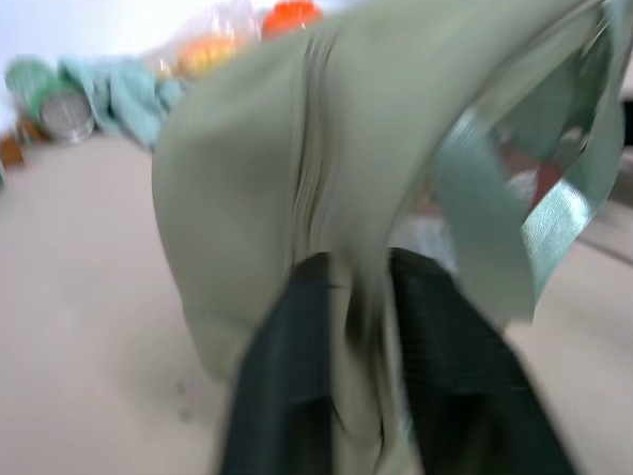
Checking: how far is the spot at (363, 210) from my camera right now?
~9.3 cm.
what depth is the spot at (64, 90) at
~42.0 cm.
Where along the depth axis is the spot at (365, 340), counting from the camera?
~9.6 cm.
The spot at (155, 125) is less than 80 cm from camera, true?
Yes.
